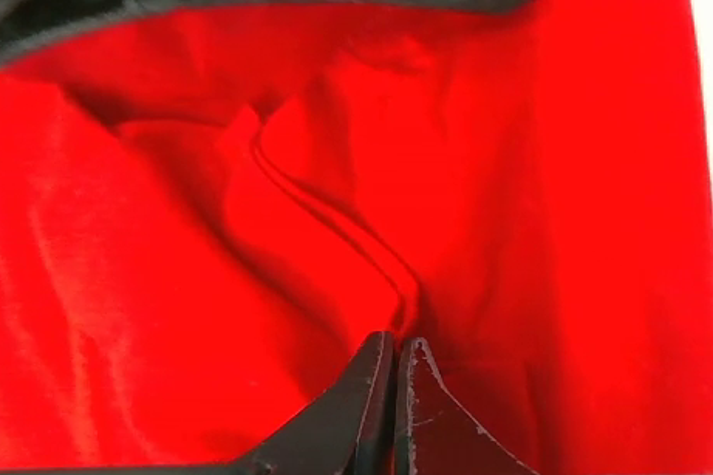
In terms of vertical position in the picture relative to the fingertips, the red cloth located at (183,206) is further up.
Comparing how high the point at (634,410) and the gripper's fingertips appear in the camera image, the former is lower.
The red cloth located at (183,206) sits 0.079 meters from the gripper's fingertips.
